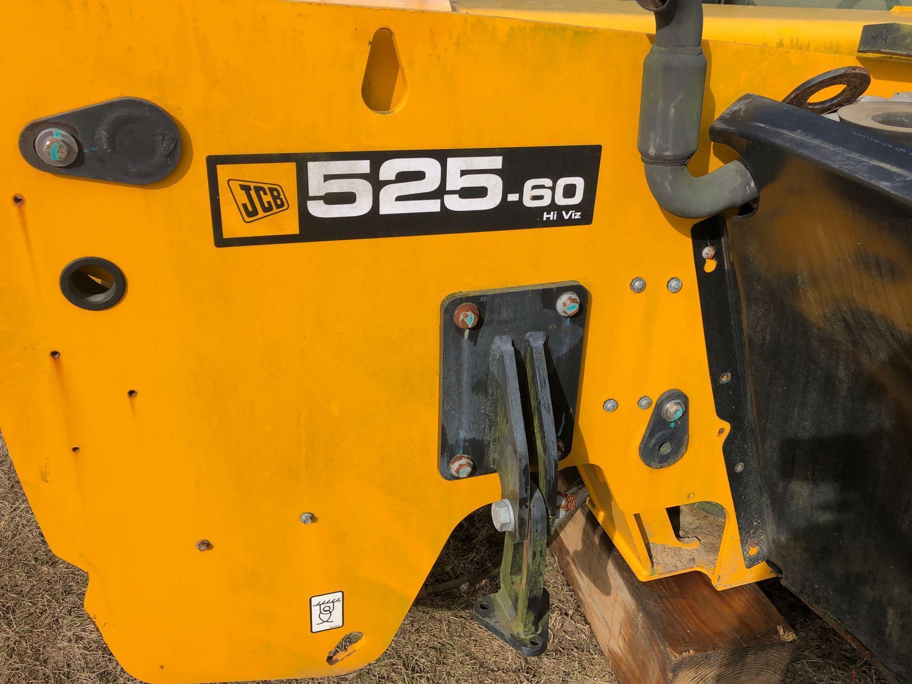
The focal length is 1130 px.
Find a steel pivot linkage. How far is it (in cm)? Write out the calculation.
Pixel: (513, 431)
Edges: (510, 291), (522, 653)
Size in the image = sqrt((522 - 510)**2 + (653 - 291)**2) = 362 px
True size ~ 52.7 cm
Depth = focal length * true size / size in the image = 1130 * 52.7 / 362 = 164.5 cm
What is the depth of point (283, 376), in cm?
153.8
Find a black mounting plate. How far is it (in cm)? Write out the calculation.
Pixel: (478, 362)
Edges: (439, 472), (569, 281)
Size in the image = sqrt((569 - 439)**2 + (472 - 281)**2) = 231 px
True size ~ 33.4 cm
Depth = focal length * true size / size in the image = 1130 * 33.4 / 231 = 163.4 cm
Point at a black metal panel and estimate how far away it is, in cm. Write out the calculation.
Pixel: (733, 381)
Edges: (753, 564), (789, 106)
Size in the image = sqrt((789 - 753)**2 + (564 - 106)**2) = 459 px
True size ~ 74.2 cm
Depth = focal length * true size / size in the image = 1130 * 74.2 / 459 = 182.7 cm
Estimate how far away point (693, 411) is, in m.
1.833
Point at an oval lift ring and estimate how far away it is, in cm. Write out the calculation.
Pixel: (827, 81)
Edges: (782, 101), (870, 76)
Size in the image = sqrt((870 - 782)**2 + (101 - 76)**2) = 91 px
True size ~ 13.2 cm
Depth = focal length * true size / size in the image = 1130 * 13.2 / 91 = 163.9 cm
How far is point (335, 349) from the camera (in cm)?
154.4
